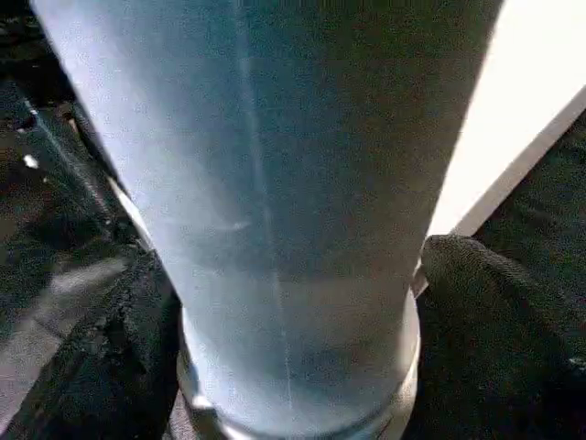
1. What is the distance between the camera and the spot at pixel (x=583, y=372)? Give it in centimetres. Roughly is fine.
Somewhere near 5 cm.
